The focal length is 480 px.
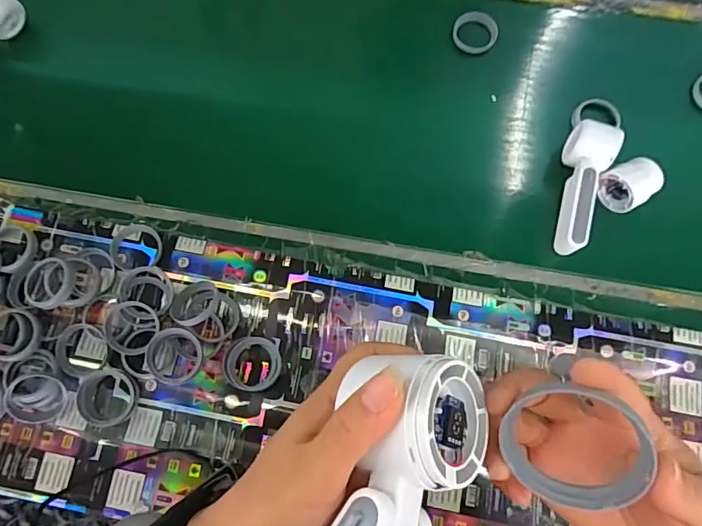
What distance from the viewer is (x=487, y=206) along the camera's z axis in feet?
2.454

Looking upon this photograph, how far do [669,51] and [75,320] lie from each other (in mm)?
882

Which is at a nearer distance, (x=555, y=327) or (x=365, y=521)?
(x=365, y=521)

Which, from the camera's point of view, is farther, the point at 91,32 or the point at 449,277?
the point at 91,32

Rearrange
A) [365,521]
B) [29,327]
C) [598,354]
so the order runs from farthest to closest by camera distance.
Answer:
[598,354], [29,327], [365,521]

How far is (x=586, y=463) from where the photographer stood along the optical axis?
258mm

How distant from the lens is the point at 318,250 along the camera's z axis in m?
0.578

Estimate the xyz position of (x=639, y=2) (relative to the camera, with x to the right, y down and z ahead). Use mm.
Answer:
(405, -368, 728)

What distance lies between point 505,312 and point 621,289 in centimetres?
14.9

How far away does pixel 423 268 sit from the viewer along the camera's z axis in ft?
1.902

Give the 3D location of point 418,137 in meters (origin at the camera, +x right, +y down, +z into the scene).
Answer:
(0.101, -0.191, 0.749)

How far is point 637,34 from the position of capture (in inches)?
28.81

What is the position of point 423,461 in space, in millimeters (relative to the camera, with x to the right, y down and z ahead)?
(29, 81, 194)

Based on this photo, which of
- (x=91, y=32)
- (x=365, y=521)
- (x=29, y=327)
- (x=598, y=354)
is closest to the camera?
(x=365, y=521)

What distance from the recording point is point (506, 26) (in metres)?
0.708

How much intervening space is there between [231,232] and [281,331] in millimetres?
136

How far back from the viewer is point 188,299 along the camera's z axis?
545 mm

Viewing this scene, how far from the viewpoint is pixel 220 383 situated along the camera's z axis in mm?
523

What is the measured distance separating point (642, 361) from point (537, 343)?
121 millimetres

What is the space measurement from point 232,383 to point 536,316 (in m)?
0.358

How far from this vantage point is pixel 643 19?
0.725 m

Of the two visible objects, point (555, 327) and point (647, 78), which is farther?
point (647, 78)

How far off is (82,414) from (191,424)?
120 mm
